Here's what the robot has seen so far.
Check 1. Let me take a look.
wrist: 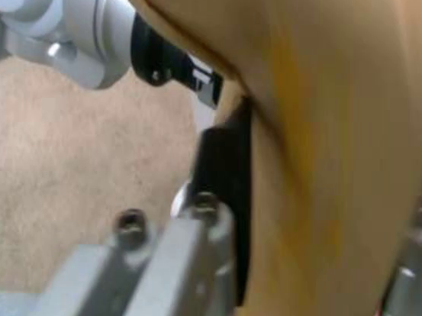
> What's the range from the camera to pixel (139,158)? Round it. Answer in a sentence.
Seen from the camera, pixel (139,158) lies at a depth of 0.99 m.
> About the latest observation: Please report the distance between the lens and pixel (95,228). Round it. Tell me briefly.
Along the camera's viewing axis, pixel (95,228) is 0.89 m out.
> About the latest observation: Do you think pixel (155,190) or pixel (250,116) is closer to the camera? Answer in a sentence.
From the camera's viewpoint, the closer of pixel (155,190) and pixel (250,116) is pixel (250,116).
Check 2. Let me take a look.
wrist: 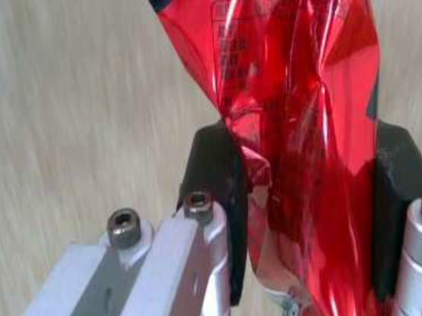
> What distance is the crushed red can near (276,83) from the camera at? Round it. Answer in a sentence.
Measured from the camera, the crushed red can near (276,83) is 0.10 m away.
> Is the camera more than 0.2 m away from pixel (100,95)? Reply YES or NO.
YES
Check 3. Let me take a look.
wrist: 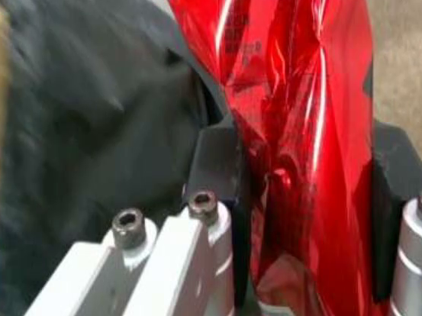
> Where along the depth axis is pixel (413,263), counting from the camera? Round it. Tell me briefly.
The depth of pixel (413,263) is 0.08 m.
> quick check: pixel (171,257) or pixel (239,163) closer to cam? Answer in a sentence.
Comparing how far pixel (171,257) and pixel (239,163) are from the camera, the nearer is pixel (171,257).
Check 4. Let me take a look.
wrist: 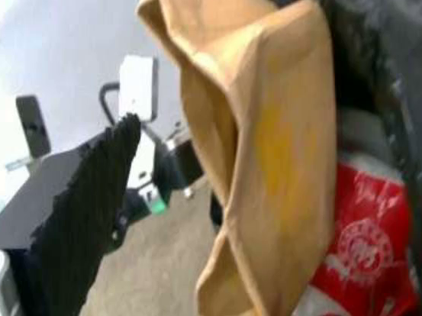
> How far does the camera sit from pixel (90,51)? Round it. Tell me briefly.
Pixel (90,51) lies at roughly 0.68 m from the camera.
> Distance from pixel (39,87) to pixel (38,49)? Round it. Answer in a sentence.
Measured in 3D, the distance from pixel (38,49) to pixel (39,87) is 0.07 m.
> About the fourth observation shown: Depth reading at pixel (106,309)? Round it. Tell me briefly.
The image puts pixel (106,309) at a depth of 0.96 m.
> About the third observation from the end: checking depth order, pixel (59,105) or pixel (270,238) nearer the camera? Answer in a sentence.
Looking at pixel (59,105) and pixel (270,238), what sits nearer the lens is pixel (270,238).
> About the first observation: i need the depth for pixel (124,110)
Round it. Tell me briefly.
In camera coordinates, pixel (124,110) has a depth of 1.10 m.
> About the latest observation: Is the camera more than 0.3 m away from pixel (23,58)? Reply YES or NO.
YES
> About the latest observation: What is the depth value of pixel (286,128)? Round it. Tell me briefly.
Pixel (286,128) is at a depth of 0.19 m.
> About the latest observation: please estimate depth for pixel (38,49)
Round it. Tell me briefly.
By my estimate, pixel (38,49) is 0.65 m from the camera.
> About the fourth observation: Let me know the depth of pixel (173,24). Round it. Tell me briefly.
The depth of pixel (173,24) is 0.18 m.
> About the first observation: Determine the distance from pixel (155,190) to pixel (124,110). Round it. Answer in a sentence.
The direct distance between pixel (155,190) and pixel (124,110) works out to 0.27 m.
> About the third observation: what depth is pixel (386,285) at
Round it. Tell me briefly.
The z-distance from the camera to pixel (386,285) is 0.09 m.
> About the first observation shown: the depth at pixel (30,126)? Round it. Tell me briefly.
Pixel (30,126) lies at roughly 1.13 m from the camera.
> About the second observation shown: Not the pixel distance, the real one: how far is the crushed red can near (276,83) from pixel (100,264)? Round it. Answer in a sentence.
Between the crushed red can near (276,83) and pixel (100,264), the distance is 0.05 m.
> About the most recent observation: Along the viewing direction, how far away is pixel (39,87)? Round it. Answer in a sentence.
Seen from the camera, pixel (39,87) lies at a depth of 0.71 m.
